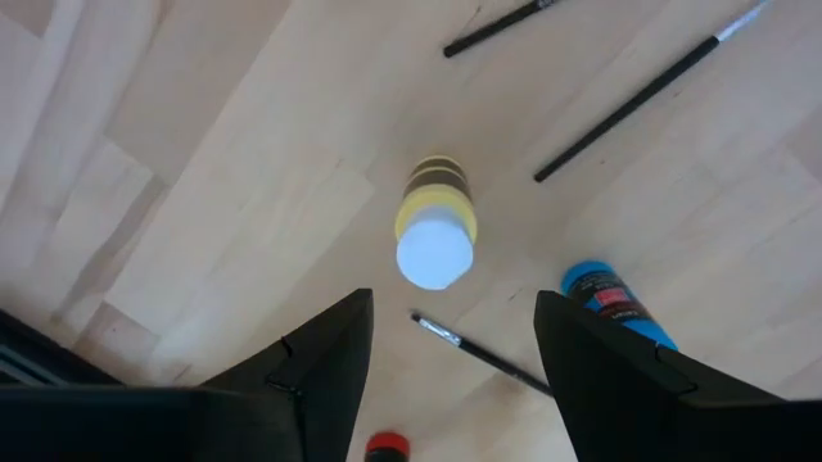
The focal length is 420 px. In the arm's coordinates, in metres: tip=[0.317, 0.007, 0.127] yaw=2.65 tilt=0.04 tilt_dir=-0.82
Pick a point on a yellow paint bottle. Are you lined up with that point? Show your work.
Yellow paint bottle: pixel (436, 238)
Going straight down, the gripper lands at: (449, 255)
Offset right in the picture ≈ -0.005 m
Offset up in the picture ≈ 0.007 m
Picture right, in the arm's axes = (cos(yaw), sin(yaw)) = (cos(2.65), sin(2.65)) = (-0.882, 0.472)
Picture up, in the arm's axes = (-sin(yaw), cos(yaw)) = (-0.472, -0.882)
Move = offset right × picture right + offset up × picture up = -0.005 × (-0.882, 0.472) + 0.007 × (-0.472, -0.882) = (0.001, -0.009) m
Target = tip + move = (0.317, 0.007) + (0.001, -0.009) = (0.318, -0.002) m
Distance to move = √(0.001² + (-0.009)²) = 0.009 m
Lined up (within 0.02 m)? 0.009 < 0.02, so yes
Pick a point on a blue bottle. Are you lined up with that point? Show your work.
Blue bottle: pixel (613, 303)
Going straight down, the gripper lands at: (449, 255)
Offset right in the picture ≈ 0.084 m
Offset up in the picture ≈ -0.046 m
Picture right, in the arm's axes = (cos(yaw), sin(yaw)) = (cos(2.65), sin(2.65)) = (-0.882, 0.472)
Picture up, in the arm's axes = (-sin(yaw), cos(yaw)) = (-0.472, -0.882)
Move = offset right × picture right + offset up × picture up = 0.084 × (-0.882, 0.472) + (-0.046) × (-0.472, -0.882) = (-0.052, 0.080) m
Target = tip + move = (0.317, 0.007) + (-0.052, 0.080) = (0.265, 0.087) m
Distance to move = √((-0.052)² + 0.080²) = 0.095 m
Lined up (within 0.02 m)? 0.095 ≥ 0.02, so no
